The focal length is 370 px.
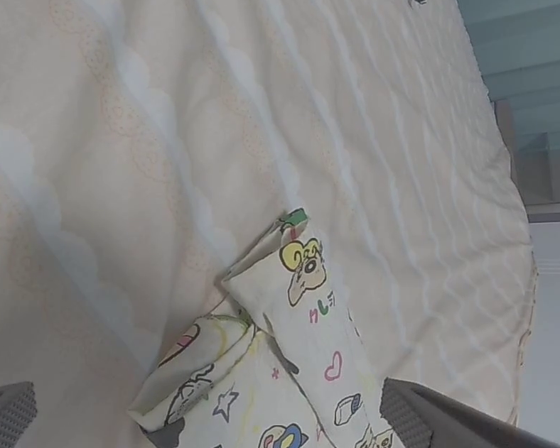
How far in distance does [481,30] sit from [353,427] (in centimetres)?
147.2

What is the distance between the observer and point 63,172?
13.8 centimetres

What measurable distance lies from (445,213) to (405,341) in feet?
0.760

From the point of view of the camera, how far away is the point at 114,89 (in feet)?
0.515

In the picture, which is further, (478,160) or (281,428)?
(478,160)

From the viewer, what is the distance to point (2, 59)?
11.5 cm

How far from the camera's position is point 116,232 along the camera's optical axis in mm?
158

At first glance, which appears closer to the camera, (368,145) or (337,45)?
(337,45)

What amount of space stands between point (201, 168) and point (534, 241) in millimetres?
1439

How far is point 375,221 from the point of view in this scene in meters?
0.367

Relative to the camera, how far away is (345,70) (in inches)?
13.33

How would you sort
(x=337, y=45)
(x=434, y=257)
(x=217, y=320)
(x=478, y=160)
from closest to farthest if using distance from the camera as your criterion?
(x=217, y=320) < (x=337, y=45) < (x=434, y=257) < (x=478, y=160)

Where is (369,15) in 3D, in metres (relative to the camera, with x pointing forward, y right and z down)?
(0.406, 0.115, -0.246)

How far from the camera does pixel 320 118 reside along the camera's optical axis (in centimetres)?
29.7

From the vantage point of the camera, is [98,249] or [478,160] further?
[478,160]

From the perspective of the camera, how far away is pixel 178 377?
167 mm

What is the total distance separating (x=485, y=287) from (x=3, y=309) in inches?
29.17

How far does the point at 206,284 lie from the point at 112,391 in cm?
7.6

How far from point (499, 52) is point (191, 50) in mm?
1507

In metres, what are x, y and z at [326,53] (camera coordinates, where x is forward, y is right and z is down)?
(0.314, 0.045, -0.151)

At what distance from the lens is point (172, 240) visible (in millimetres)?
182

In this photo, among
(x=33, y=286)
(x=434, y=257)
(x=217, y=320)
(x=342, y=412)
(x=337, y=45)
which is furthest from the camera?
(x=434, y=257)

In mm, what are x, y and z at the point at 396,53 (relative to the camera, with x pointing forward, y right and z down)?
(456, 158, -220)
